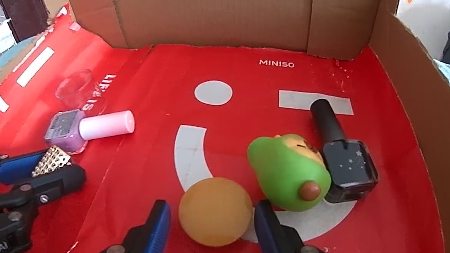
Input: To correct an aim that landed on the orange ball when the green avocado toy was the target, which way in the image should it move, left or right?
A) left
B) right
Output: B)
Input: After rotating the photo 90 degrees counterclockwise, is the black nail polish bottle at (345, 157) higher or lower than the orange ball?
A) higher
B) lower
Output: A)
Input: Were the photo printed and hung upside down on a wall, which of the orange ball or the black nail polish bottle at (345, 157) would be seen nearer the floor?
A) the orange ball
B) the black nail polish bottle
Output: B)
